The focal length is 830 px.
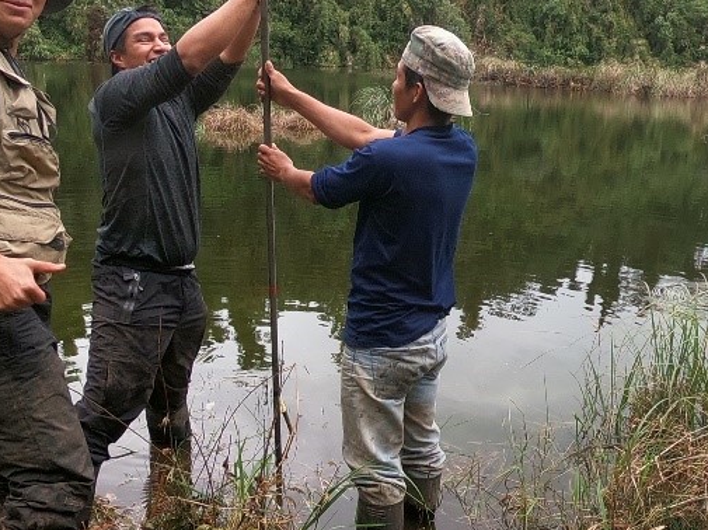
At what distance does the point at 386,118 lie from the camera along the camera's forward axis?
16.7m

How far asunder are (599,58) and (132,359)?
4215 cm

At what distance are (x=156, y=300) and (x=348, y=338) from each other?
69 centimetres

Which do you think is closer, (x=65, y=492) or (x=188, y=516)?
(x=65, y=492)

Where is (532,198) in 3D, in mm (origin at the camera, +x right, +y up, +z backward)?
(2426, 867, -11183)

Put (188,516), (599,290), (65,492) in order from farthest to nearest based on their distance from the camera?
(599,290), (188,516), (65,492)

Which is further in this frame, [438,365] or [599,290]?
[599,290]

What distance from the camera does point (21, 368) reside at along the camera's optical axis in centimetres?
224

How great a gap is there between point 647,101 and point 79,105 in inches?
708

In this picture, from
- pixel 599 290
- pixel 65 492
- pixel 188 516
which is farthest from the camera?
pixel 599 290

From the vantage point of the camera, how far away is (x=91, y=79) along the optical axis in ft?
90.5

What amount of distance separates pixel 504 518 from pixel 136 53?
7.69 feet

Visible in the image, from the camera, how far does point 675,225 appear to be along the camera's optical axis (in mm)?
9666

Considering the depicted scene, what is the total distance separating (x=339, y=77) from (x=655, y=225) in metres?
24.6

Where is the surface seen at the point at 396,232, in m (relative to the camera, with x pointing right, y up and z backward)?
(0.15, 0.10, -2.87)

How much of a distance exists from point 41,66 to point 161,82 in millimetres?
31700

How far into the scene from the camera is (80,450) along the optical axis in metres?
2.29

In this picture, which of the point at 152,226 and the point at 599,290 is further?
the point at 599,290

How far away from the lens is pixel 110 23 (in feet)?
11.1

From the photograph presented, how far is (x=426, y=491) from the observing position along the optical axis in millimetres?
3312

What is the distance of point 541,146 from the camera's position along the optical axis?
1618cm

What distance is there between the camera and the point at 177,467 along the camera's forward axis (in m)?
3.05

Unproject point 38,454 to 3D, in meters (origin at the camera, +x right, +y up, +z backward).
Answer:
(-0.83, -0.51, -2.24)
